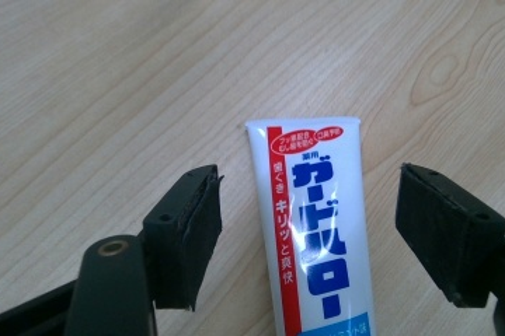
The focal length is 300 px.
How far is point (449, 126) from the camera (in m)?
0.173
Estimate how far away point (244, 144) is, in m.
0.164
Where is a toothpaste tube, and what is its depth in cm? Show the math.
Position in the image: (305, 149)
Endpoints: (264, 231), (364, 224)
Span in the image = √((364 − 264)² + (231 − 224)²) = 100 px
Real span ≈ 4.6 cm
Depth = focal length × real span / span in the image = 300 × 4.6 / 100 = 13.8 cm
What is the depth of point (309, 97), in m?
0.172
